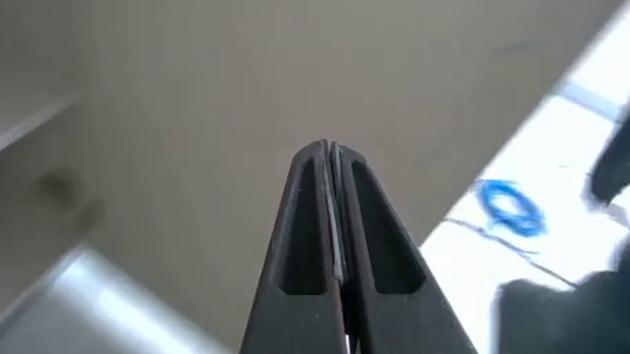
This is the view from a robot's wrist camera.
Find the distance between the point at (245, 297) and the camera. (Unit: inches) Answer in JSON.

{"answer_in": 26.8}

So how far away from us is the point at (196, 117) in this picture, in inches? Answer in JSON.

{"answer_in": 18.7}

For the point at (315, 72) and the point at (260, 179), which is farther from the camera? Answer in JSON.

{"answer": "point at (260, 179)"}

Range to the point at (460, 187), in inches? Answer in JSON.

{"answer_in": 18.1}

